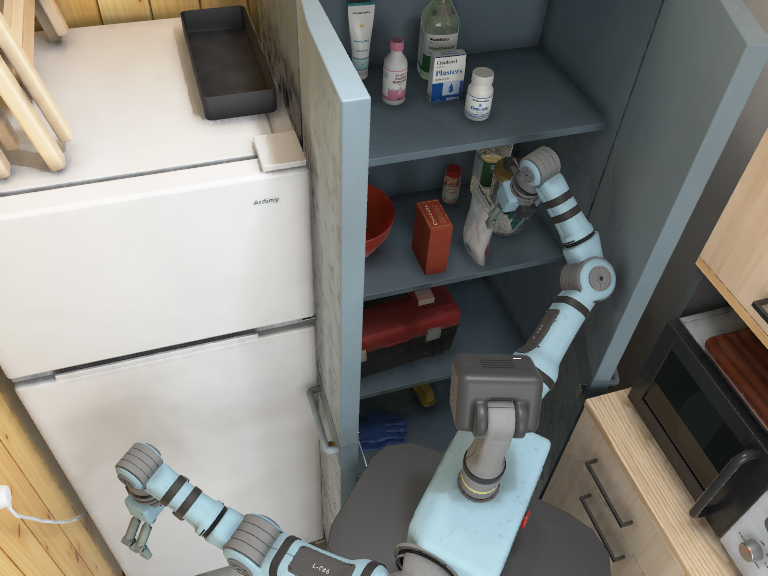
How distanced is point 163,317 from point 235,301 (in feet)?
0.408

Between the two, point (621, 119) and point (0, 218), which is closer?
point (0, 218)

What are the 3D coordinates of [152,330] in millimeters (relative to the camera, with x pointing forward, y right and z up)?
(1228, -404, -74)

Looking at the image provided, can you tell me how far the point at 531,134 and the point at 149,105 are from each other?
29.14 inches

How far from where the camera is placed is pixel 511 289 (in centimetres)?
211.2

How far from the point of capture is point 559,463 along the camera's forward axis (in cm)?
169.3

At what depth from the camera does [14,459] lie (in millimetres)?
1233

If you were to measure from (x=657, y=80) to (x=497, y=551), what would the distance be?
33.56 inches

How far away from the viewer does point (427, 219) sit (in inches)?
63.43

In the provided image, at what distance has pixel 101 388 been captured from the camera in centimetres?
129.8

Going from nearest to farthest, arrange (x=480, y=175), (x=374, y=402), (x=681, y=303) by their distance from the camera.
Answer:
1. (x=681, y=303)
2. (x=480, y=175)
3. (x=374, y=402)

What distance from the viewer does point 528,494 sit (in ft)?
3.707

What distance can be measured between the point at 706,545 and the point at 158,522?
1225mm

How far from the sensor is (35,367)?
1.206 m

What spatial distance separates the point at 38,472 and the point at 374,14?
1.149 metres

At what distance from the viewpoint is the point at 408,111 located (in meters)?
1.470

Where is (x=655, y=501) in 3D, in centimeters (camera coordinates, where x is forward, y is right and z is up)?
(134.4, 51.9, -40.8)

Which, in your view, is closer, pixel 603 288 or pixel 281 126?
pixel 281 126

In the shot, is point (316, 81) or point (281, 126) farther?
point (281, 126)

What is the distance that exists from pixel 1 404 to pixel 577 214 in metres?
1.098

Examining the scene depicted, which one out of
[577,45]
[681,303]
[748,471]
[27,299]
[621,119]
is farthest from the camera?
[577,45]

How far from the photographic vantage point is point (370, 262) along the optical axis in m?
1.720

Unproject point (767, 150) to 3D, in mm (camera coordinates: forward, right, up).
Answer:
(1034, 564, 202)
